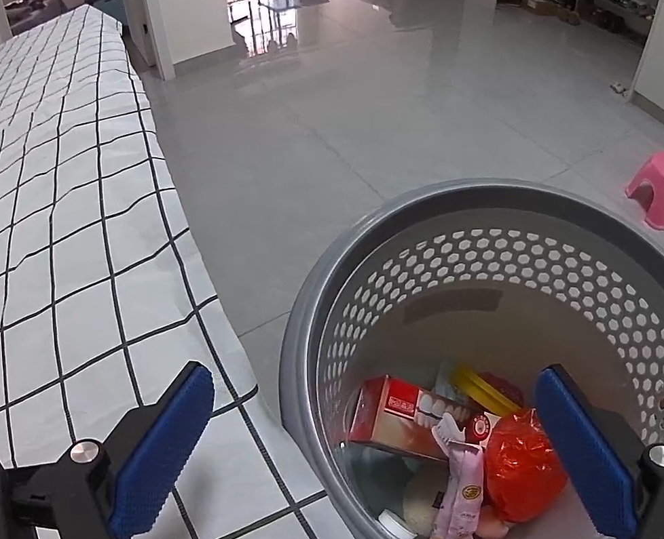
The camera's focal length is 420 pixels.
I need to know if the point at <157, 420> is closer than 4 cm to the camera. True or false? false
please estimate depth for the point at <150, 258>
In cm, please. Roughly 20.1 cm from the viewpoint.
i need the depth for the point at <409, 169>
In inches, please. Around 54.6 in.
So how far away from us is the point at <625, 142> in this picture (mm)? I'd estimate 1477 mm.
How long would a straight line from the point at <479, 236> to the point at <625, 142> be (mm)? 1788 mm
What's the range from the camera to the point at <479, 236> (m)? Approximately 0.283 m.
